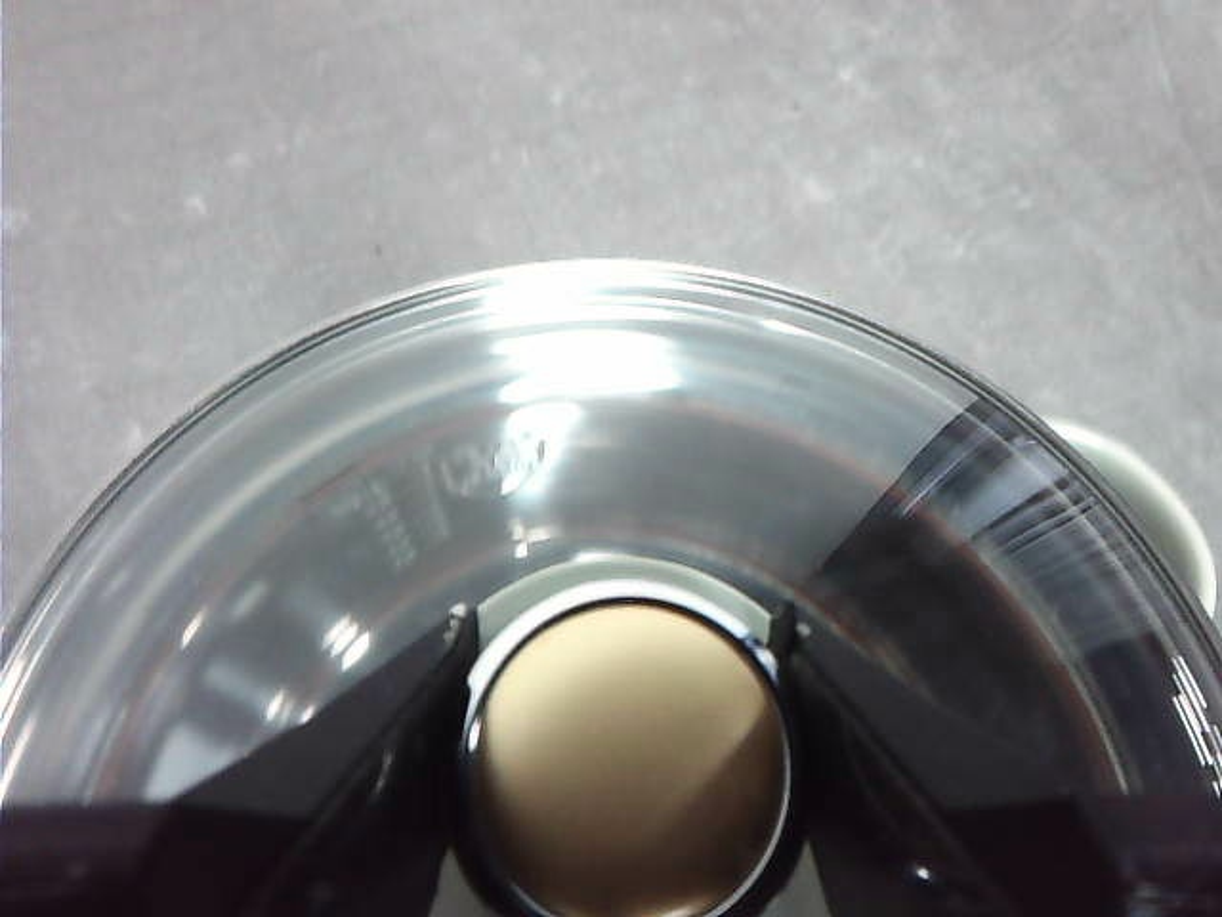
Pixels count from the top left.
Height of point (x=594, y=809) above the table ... 20 cm
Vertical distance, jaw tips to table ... 17 cm
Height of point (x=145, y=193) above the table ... 0 cm
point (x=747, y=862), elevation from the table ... 19 cm
